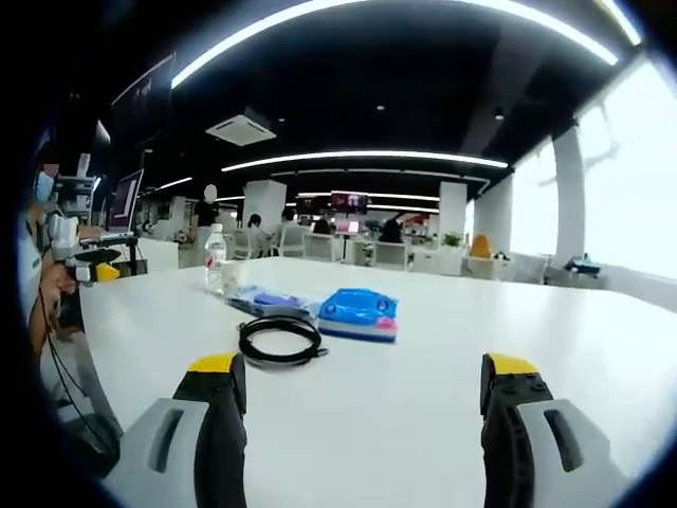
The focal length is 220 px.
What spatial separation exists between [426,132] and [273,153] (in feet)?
10.916

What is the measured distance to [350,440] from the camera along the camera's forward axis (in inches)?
5.76

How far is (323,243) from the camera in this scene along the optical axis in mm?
2844

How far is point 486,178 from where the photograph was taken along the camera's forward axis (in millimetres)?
5010

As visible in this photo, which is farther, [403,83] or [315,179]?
[315,179]

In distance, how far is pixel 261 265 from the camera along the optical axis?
0.984m

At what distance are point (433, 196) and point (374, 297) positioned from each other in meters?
5.434

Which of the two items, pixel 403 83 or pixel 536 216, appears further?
pixel 536 216

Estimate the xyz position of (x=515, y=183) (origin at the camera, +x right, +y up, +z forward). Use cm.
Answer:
(323.8, 152.6, 367.9)

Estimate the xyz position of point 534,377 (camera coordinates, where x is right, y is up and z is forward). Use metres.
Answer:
(0.076, -0.052, 0.065)

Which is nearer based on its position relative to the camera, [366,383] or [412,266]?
[366,383]

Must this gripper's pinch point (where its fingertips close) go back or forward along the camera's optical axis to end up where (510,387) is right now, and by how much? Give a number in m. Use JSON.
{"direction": "back", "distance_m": 0.065}

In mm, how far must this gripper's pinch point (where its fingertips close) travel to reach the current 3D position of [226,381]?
87

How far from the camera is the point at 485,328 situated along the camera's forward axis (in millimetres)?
411

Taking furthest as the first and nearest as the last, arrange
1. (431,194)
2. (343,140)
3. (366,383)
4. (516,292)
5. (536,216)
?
(431,194), (343,140), (536,216), (516,292), (366,383)

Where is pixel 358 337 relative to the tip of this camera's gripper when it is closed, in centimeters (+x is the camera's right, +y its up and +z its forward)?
(-1.4, -7.8, 23.2)

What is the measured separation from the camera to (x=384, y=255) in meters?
2.902

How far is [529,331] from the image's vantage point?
37.5 centimetres

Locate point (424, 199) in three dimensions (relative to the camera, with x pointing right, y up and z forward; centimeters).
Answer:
(160.4, 142.0, 527.8)

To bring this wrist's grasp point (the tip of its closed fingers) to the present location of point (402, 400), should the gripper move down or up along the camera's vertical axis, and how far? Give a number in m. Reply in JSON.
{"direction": "down", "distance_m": 0.101}

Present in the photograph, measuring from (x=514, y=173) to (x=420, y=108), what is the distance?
2.665 m

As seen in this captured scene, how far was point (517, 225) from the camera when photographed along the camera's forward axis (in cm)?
356.9

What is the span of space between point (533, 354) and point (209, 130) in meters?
4.472

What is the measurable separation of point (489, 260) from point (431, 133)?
7.595 feet

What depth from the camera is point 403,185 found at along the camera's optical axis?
528.1 cm

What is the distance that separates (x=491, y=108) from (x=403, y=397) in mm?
3343

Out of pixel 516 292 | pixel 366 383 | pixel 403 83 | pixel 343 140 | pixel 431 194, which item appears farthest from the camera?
pixel 431 194
